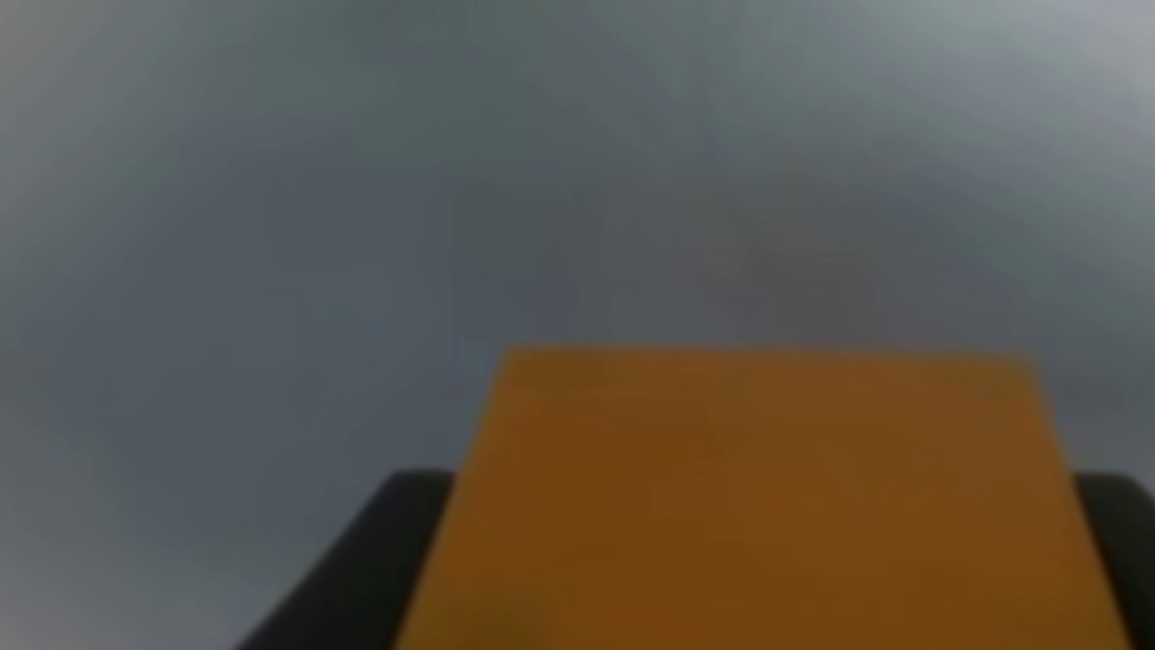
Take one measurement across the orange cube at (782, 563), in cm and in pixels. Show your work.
True span ≈ 4.1 cm
Endpoints: (429, 563), (1098, 563)
Span in the image = 1098 - 429 = 669 px
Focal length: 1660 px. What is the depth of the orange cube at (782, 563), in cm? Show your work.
Distance from the camera = focal length × true span / span in the image = 1660 × 4.1 / 669 = 10.2 cm
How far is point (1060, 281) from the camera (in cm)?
15.8
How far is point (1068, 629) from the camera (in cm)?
9.5
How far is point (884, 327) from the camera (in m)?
0.161
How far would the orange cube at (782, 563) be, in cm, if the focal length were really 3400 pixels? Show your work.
Distance from the camera = focal length × true span / span in the image = 3400 × 4.1 / 669 = 20.8 cm
